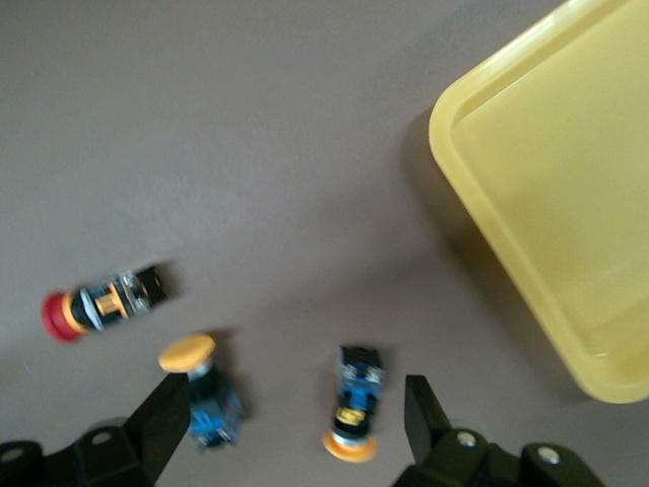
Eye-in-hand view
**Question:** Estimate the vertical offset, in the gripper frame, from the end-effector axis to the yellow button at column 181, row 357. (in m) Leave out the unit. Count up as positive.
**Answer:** -0.032

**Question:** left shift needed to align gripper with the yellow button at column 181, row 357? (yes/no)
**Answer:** yes

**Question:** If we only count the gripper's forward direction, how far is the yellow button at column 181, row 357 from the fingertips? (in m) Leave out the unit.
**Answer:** 0.109

